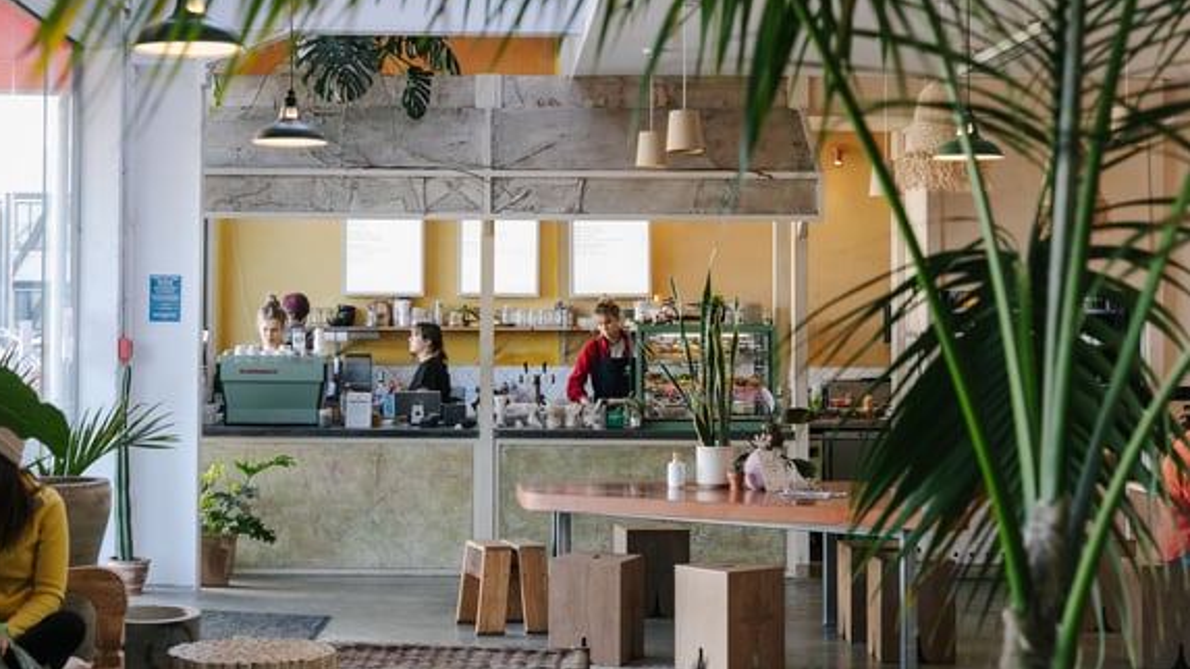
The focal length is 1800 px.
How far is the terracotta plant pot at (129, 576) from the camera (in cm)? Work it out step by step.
Endpoints: (106, 564), (150, 564)
True span ~ 24.1 cm
Apparent span = 150 - 106 = 44 px
Depth = focal length * true span / apparent span = 1800 * 24.1 / 44 = 985.9 cm
